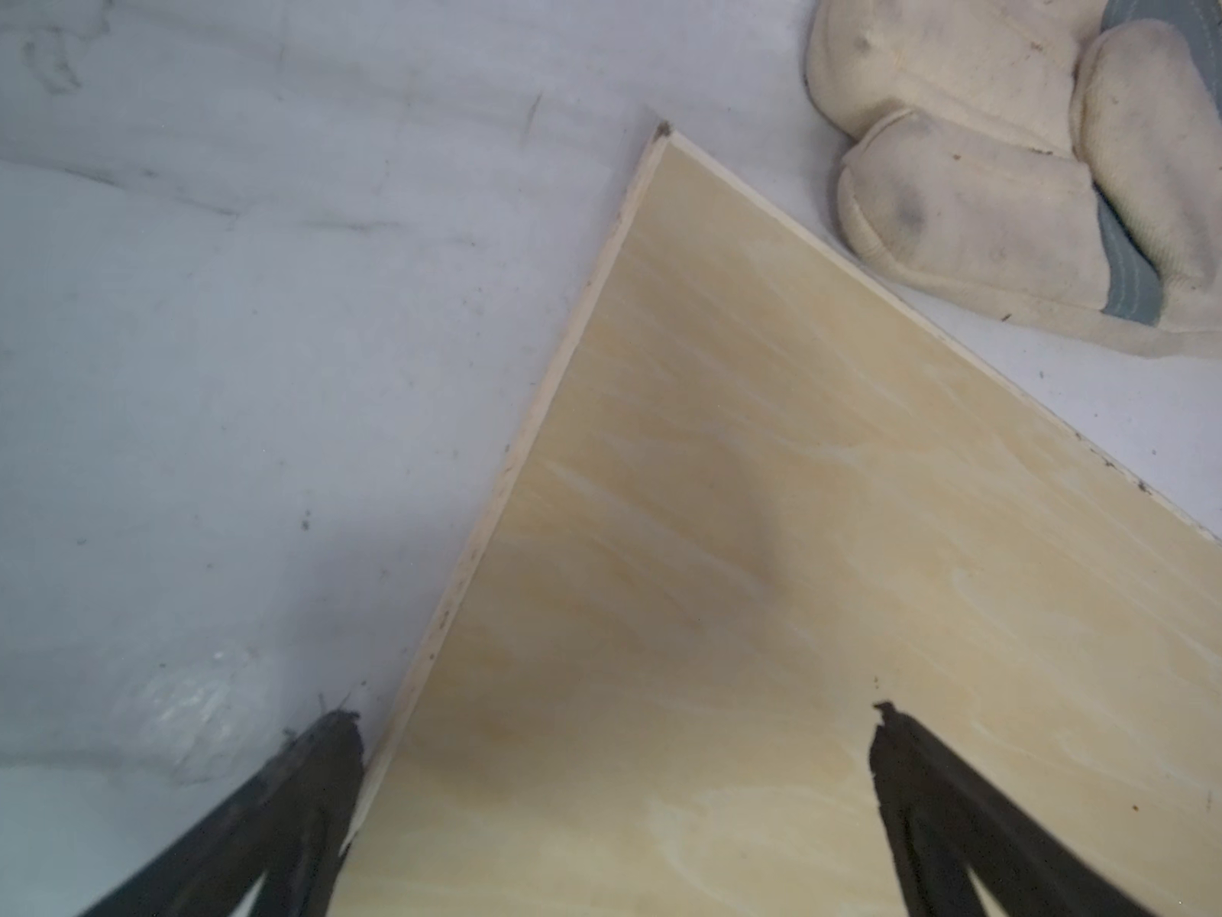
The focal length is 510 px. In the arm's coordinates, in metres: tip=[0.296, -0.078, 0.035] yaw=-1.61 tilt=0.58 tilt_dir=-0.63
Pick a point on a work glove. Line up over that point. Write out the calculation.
Work glove: pixel (1105, 173)
Where the gripper would land: (606, 707)
Gap right in the picture ≈ 0.135 m
Gap up in the picture ≈ 0.120 m
Picture right, in the arm's axes = (cos(yaw), sin(yaw)) = (cos(-1.61), sin(-1.61)) = (-0.039, -0.999)
Picture up, in the arm's axes = (-sin(yaw), cos(yaw)) = (0.999, -0.039)
Move = gap right × picture right + gap up × picture up = 0.135 × (-0.039, -0.999) + 0.120 × (0.999, -0.039) = (0.115, -0.140) m
Goal = tip + move = (0.296, -0.078) + (0.115, -0.140) = (0.411, -0.218) m
Length of the move = √(0.115² + (-0.140)²) = 0.181 m
Already lined up (within 0.02 m)? 0.181 ≥ 0.02, so no
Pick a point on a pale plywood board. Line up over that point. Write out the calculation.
Pale plywood board: pixel (794, 526)
Where the gripper would land: (606, 707)
Gap right in the picture ≈ 0.047 m
Gap up in the picture ≈ 0.034 m
Picture right, in the arm's axes = (cos(yaw), sin(yaw)) = (cos(-1.61), sin(-1.61)) = (-0.039, -0.999)
Picture up, in the arm's axes = (-sin(yaw), cos(yaw)) = (0.999, -0.039)
Move = gap right × picture right + gap up × picture up = 0.047 × (-0.039, -0.999) + 0.034 × (0.999, -0.039) = (0.032, -0.048) m
Goal = tip + move = (0.296, -0.078) + (0.032, -0.048) = (0.328, -0.126) m
Length of the move = √(0.032² + (-0.048)²) = 0.058 m
Already lined up (within 0.02 m)? 0.058 ≥ 0.02, so no
